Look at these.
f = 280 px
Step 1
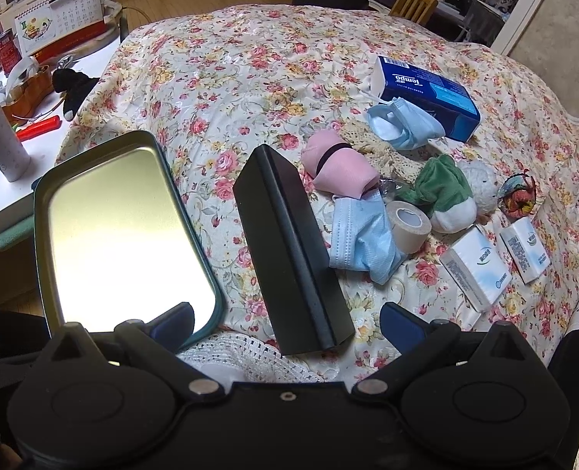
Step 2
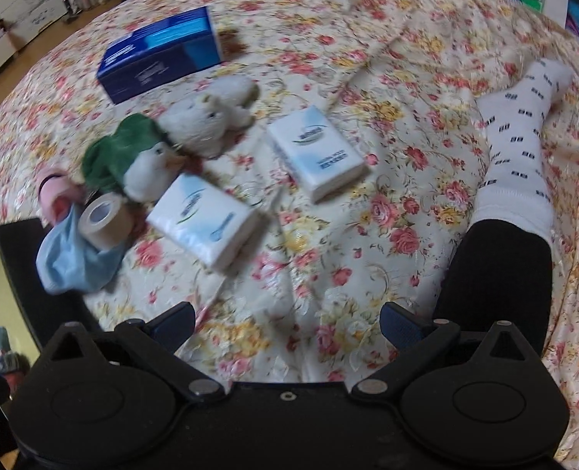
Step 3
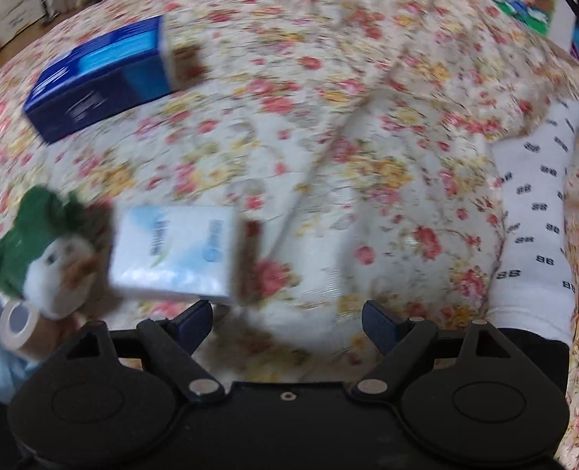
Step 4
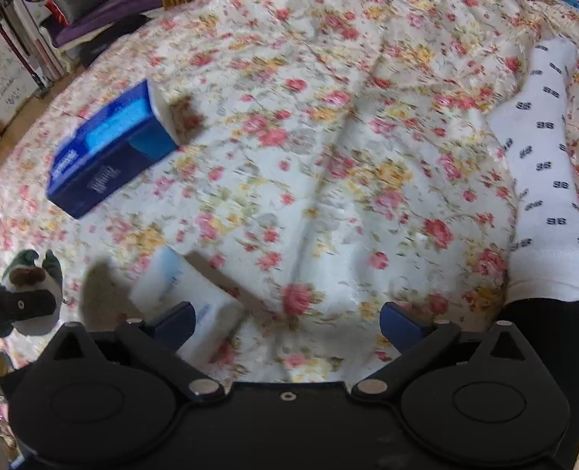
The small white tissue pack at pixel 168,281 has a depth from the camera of 181 mm.
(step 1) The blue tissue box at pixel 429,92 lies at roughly 315 mm from the camera.
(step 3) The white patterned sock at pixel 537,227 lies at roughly 182 mm from the camera.
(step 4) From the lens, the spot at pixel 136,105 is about 236 mm away.
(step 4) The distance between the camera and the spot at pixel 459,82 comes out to 294 mm.
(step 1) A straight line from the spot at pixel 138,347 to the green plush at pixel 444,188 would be 259 mm long.
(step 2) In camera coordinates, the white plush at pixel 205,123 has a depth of 220 mm.
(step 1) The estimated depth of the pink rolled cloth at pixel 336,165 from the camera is 252 mm.
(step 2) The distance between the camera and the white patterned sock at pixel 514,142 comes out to 234 mm.
